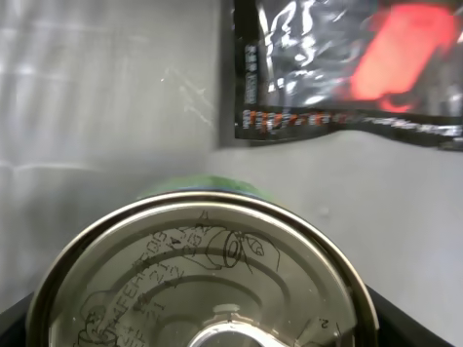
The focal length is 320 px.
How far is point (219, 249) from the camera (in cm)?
6.7
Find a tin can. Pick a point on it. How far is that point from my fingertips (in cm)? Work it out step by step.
Where the fingertips would meet: at (201, 288), depth ≈ 9.5 cm
Tin can: at (204, 278), depth ≈ 6.7 cm
Ahead = object depth − fingertip depth = 6.7 − 9.5 = -2.8 cm
Right of the fingertips ≈ 0.1 cm
Down from the fingertips ≈ -1.2 cm
Distance = √(ahead² + right² + down²) = √((-2.8)² + 0.1² + (-1.2)²) = 3.0 cm
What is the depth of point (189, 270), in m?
0.067
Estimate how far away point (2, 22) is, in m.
0.123
